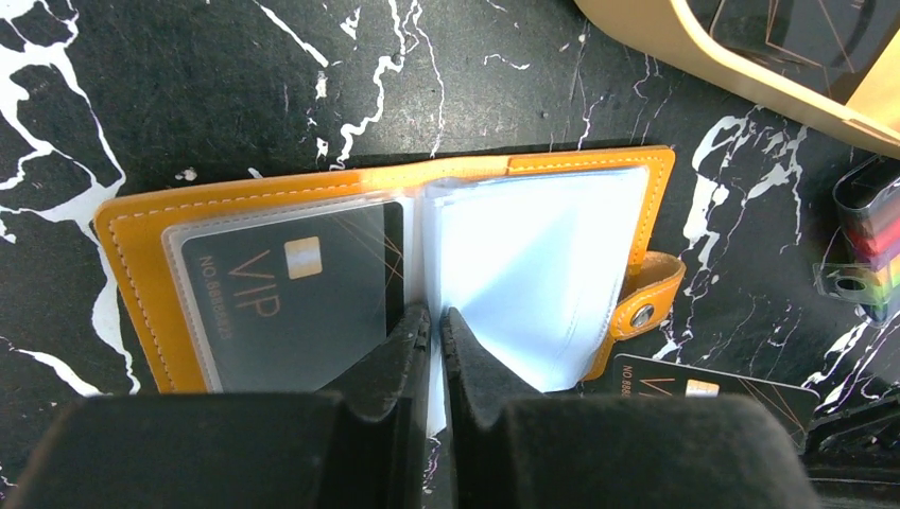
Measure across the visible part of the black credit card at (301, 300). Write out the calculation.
Physical size ≈ 5.7 cm
Endpoints: (186, 313), (403, 290)
Size in pixels = sqrt((403 - 186)^2 + (313 - 290)^2) = 218 px
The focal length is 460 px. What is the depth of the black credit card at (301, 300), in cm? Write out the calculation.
Depth = focal length * physical size / size in pixels = 460 * 5.7 / 218 = 12.0 cm
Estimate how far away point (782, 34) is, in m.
0.141
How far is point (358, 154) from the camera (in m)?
0.119
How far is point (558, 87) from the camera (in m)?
0.127
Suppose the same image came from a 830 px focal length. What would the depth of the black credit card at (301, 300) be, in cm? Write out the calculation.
Depth = focal length * physical size / size in pixels = 830 * 5.7 / 218 = 21.7 cm
